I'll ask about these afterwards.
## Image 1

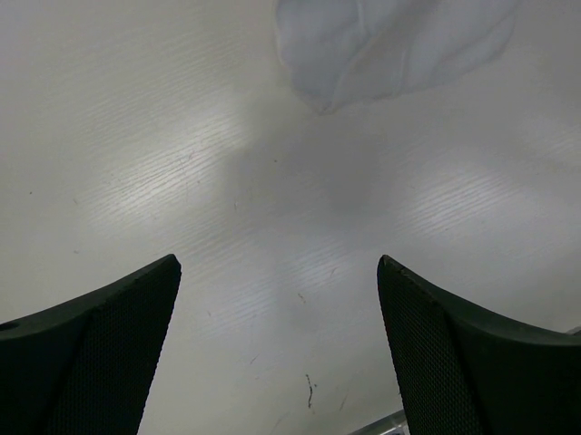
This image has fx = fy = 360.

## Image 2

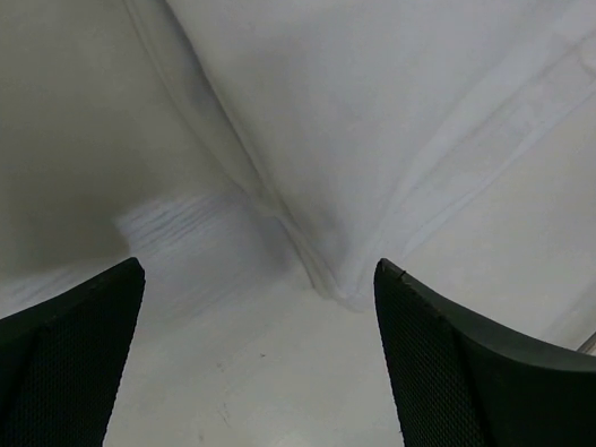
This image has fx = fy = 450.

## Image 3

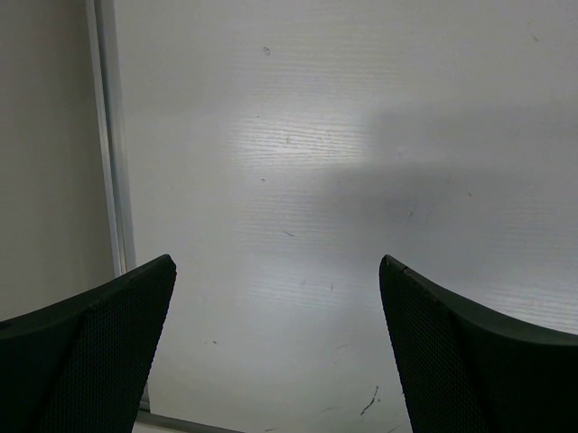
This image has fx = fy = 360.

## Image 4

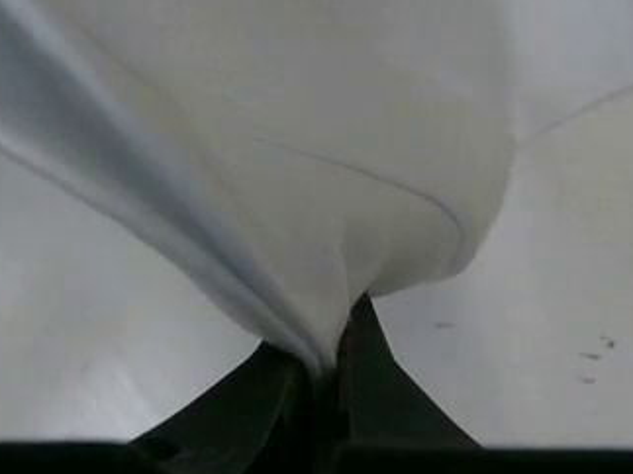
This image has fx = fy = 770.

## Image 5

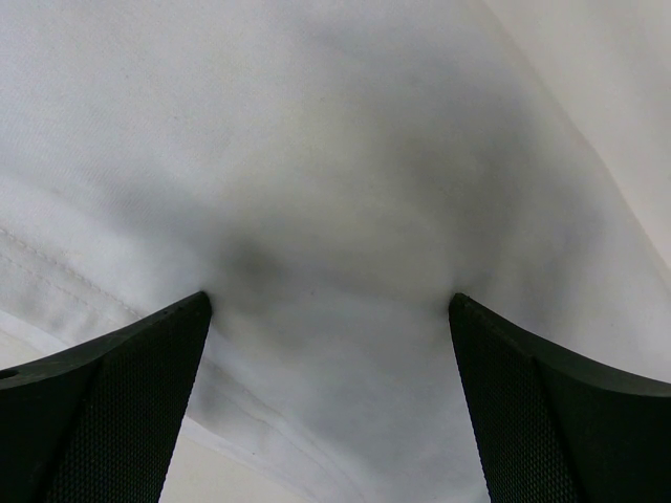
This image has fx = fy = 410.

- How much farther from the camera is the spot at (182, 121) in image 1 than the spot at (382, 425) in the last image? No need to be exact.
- 11 centimeters
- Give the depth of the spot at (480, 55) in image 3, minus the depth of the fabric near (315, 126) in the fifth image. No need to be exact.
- 16 centimeters
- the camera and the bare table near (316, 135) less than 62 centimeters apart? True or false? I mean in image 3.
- True
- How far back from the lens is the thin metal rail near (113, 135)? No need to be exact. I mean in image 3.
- Approximately 37 centimeters
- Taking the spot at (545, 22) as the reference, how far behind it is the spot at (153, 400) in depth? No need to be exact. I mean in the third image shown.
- Approximately 17 centimeters
